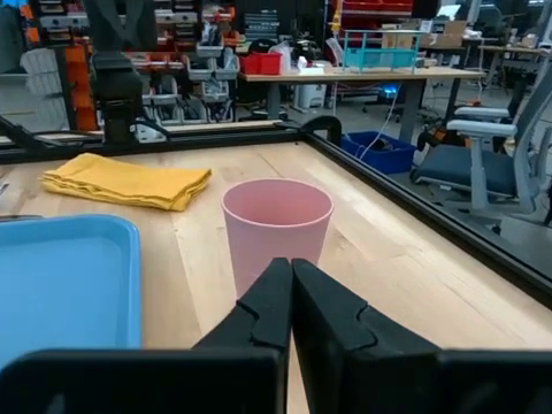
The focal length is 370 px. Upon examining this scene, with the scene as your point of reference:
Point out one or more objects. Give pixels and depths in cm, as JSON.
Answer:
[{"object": "cup", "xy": [276, 230], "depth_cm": 24.3}]

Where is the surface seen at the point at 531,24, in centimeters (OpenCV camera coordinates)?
(277.0, -198.2, 420.3)

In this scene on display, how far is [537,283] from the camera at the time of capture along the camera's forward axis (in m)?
0.359

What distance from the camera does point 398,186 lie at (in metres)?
0.542

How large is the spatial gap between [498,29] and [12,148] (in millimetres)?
4964

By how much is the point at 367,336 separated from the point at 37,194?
573mm

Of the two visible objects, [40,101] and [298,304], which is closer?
[298,304]

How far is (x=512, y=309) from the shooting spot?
1.124 ft

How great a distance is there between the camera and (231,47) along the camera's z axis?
2.306m

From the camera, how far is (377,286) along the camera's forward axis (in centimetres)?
36.2

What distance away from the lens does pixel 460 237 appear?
44.0 cm

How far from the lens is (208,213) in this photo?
482mm

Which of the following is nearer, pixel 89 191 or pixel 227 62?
pixel 89 191

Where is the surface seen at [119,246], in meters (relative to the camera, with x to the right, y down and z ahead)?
(-0.172, 0.043, 0.396)

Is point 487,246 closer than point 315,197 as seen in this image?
No

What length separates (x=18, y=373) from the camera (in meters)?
0.033

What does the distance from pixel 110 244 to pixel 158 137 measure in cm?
35.6

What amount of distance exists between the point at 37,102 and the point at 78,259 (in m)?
2.766
